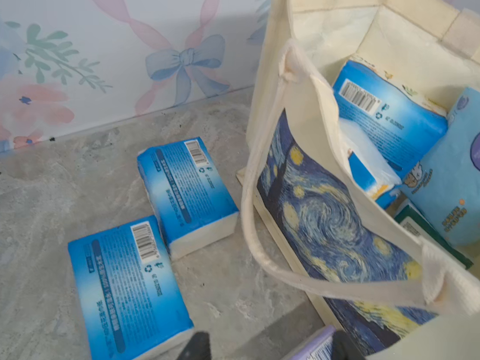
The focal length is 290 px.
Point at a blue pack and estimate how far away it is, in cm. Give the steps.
Pixel: (135, 314)
Opposite edges: (104, 231), (147, 359)
Size in pixels = √((147 − 104)² + (359 − 231)²) = 135 px
Real size ≈ 13.0 cm
Distance = focal length × real size / size in pixels = 290 × 13.0 / 135 = 27.9 cm
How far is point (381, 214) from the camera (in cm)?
16.8
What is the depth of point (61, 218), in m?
0.380
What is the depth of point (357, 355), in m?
0.079
